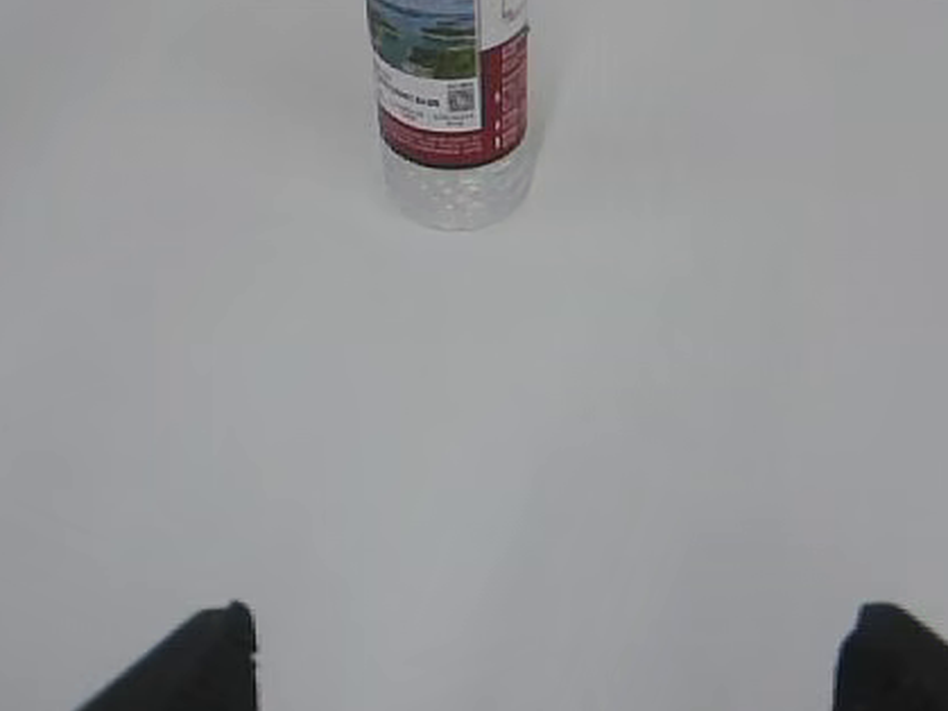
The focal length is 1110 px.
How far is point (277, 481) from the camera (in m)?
0.400
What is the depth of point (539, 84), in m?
0.552
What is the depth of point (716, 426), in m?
0.422
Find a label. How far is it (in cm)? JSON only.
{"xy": [446, 21], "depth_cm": 40.2}
